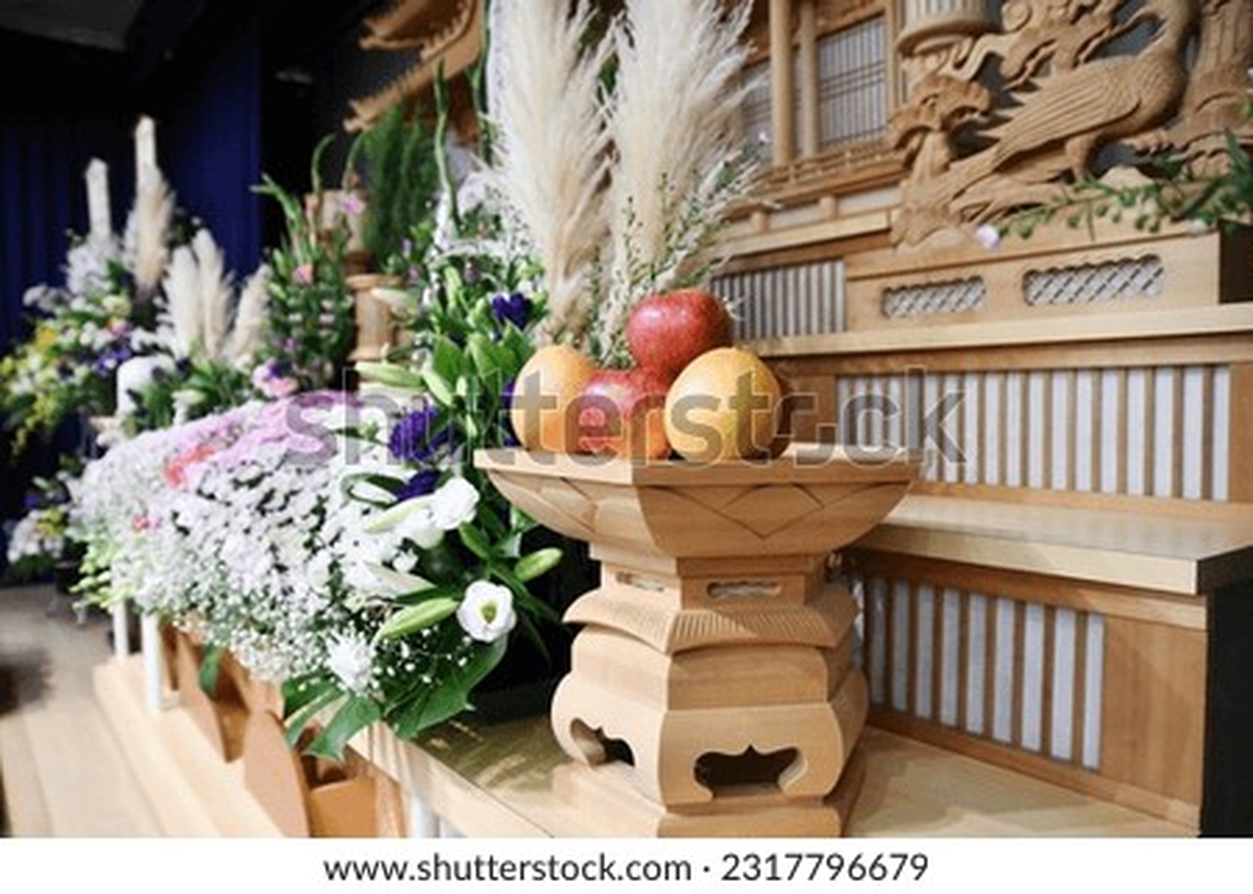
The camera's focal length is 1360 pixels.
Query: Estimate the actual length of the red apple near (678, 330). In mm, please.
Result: ~88 millimeters
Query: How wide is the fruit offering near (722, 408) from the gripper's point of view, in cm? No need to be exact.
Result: ~9 centimeters
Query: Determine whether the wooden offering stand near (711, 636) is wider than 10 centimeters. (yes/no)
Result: Yes
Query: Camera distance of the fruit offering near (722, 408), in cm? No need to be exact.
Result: ~104 centimeters
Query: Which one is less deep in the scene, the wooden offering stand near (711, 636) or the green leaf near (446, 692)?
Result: The wooden offering stand
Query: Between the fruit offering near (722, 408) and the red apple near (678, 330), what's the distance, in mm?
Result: ~118 millimeters
